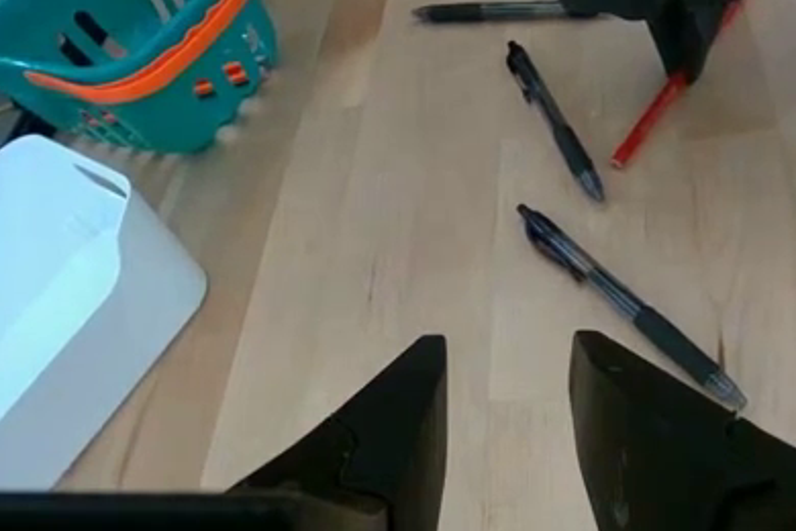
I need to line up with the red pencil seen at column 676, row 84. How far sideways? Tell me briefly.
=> Close to 0.120 m right.
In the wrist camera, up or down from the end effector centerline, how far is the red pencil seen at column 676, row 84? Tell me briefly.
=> Just 0.021 m up.
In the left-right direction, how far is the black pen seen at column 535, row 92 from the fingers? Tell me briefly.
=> Approximately 0.047 m right.
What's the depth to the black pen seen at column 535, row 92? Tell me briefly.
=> Around 0.384 m.
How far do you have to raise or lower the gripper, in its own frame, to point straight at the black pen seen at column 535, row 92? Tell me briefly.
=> Nudge it 0.014 m up.
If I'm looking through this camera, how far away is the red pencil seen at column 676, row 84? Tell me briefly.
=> 0.357 m, roughly.
